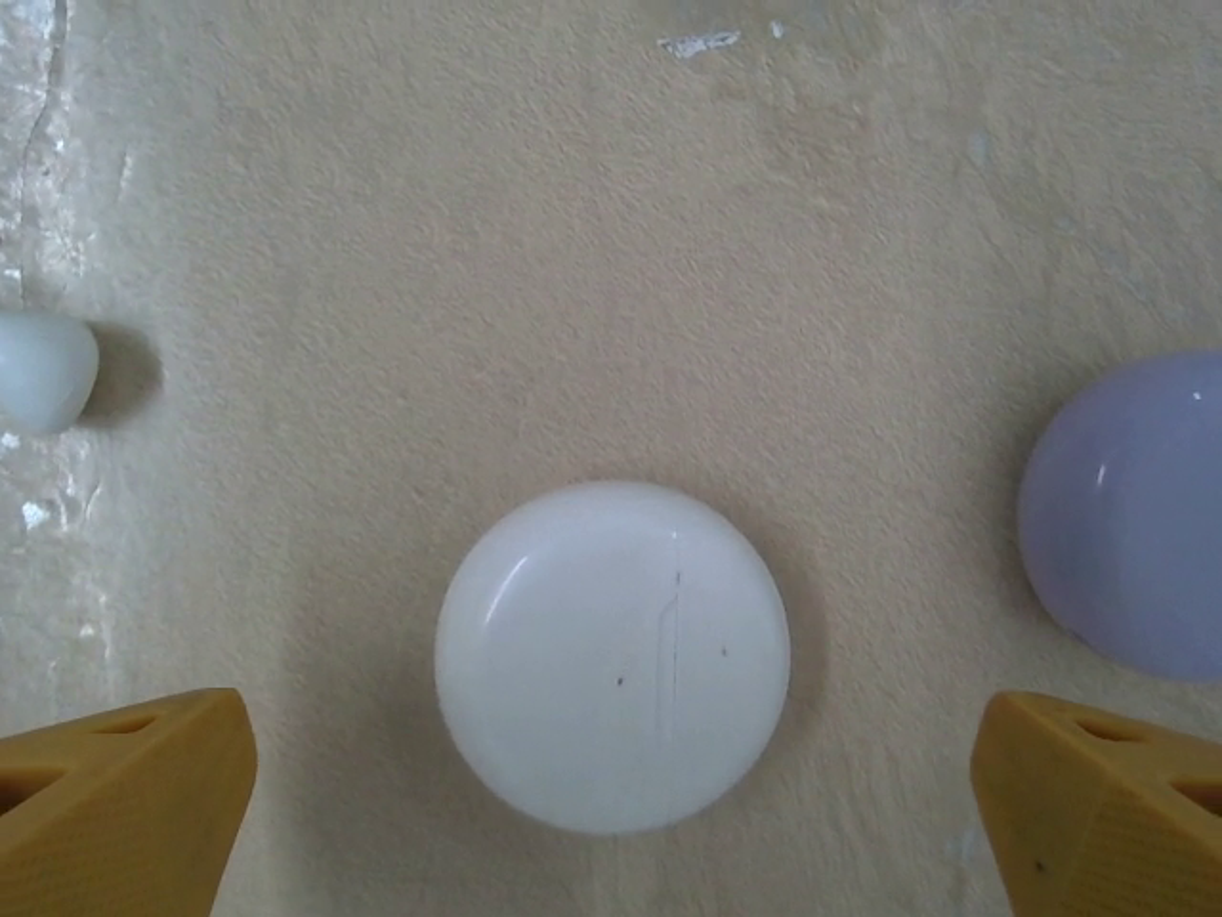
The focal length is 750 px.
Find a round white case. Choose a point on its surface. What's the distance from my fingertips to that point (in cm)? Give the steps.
Where the fingertips would meet: pixel (612, 725), depth ≈ 9.4 cm
Round white case: pixel (611, 656), depth ≈ 9.9 cm
Ahead = object depth − fingertip depth = 9.9 − 9.4 = 0.5 cm
Right of the fingertips ≈ 0.0 cm
Down from the fingertips ≈ -0.7 cm
Distance = √(ahead² + right² + down²) = √(0.5² + 0.0² + (-0.7)²) = 0.9 cm
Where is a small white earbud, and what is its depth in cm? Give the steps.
Pixel: (42, 369)
Opposite edges: (49, 314), (49, 432)
Size in the image = 432 − 314 = 118 px
Physical size ≈ 1.6 cm
Depth = focal length × physical size ÷ size in the image = 750 × 1.6 ÷ 118 = 10.2 cm
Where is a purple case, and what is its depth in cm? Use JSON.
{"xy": [1137, 518], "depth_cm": 10.5}
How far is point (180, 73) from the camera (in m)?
0.107
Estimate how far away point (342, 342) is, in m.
0.112
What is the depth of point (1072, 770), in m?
0.076
